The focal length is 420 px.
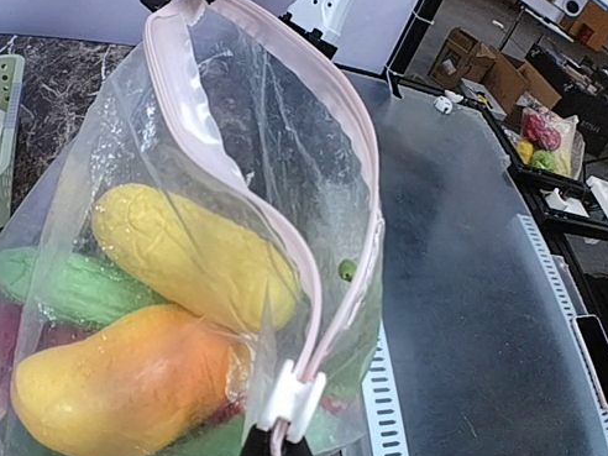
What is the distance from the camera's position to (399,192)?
58.6 cm

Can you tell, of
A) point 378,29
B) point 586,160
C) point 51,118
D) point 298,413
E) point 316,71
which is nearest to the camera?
point 298,413

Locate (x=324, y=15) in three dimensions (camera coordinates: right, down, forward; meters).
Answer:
(0.028, -0.251, 0.460)

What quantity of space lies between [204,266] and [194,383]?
1.91 inches

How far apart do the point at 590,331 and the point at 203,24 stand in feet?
2.159

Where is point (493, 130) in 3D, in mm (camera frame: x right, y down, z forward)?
(416, -208, 847)

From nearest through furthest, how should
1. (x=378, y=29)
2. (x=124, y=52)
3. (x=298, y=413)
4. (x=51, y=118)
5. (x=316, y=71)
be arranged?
(x=298, y=413), (x=316, y=71), (x=51, y=118), (x=124, y=52), (x=378, y=29)

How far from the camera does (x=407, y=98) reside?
0.787 m

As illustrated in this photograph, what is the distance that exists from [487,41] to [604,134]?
134.3 centimetres

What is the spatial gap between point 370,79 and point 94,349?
2.443ft

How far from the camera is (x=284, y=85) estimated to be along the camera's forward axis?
178mm

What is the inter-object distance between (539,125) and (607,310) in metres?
0.700

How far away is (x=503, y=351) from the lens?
1.539 feet

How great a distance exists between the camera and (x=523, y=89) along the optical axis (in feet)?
9.087

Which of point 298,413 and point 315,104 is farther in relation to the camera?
point 315,104

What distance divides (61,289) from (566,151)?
1376mm

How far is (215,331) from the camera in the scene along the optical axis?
172 millimetres

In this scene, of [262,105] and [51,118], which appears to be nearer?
[262,105]

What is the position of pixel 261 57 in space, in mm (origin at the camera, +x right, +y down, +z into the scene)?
(-18, -77, 180)

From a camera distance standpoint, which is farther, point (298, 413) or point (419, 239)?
point (419, 239)

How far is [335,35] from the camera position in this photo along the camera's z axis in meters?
0.479

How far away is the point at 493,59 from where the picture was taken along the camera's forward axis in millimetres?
2929

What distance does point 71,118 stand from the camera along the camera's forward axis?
468 mm
